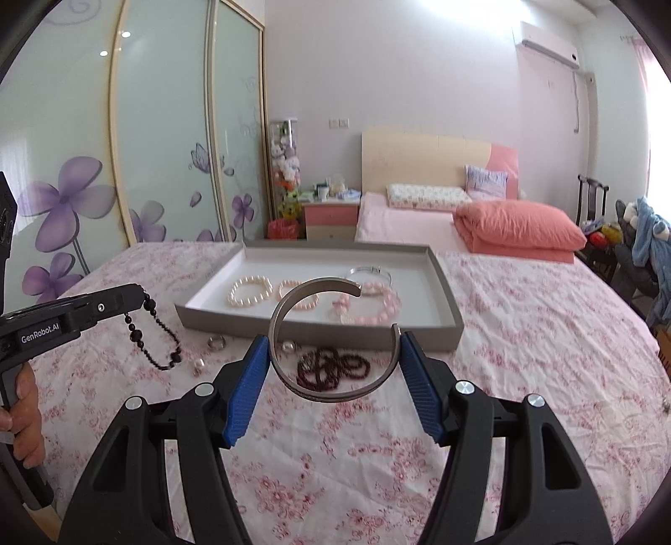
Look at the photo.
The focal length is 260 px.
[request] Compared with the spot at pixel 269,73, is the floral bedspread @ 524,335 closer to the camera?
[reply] Yes
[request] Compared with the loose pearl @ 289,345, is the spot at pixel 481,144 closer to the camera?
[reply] No
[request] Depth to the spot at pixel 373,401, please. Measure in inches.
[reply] 7.8 inches
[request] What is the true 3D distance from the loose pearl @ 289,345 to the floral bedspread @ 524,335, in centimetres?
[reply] 27.3 centimetres
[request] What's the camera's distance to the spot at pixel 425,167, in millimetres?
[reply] 2001 millimetres
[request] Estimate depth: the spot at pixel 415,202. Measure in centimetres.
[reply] 174.0 centimetres
